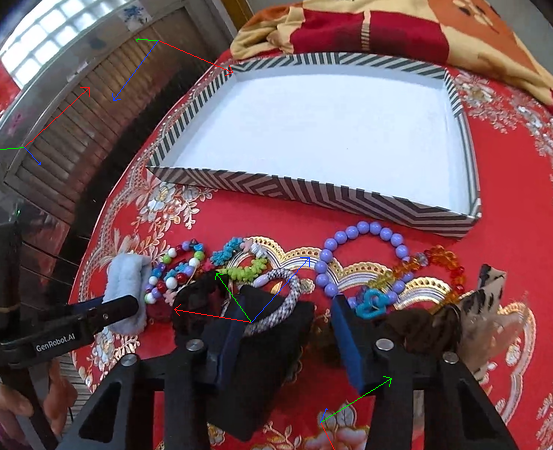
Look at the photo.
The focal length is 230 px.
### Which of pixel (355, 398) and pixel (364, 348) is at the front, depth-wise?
pixel (364, 348)

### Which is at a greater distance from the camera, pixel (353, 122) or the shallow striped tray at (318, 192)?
pixel (353, 122)

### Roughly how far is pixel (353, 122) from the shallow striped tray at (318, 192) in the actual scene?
0.115 m

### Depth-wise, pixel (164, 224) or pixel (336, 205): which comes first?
pixel (336, 205)

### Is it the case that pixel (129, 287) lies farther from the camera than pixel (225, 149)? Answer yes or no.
no

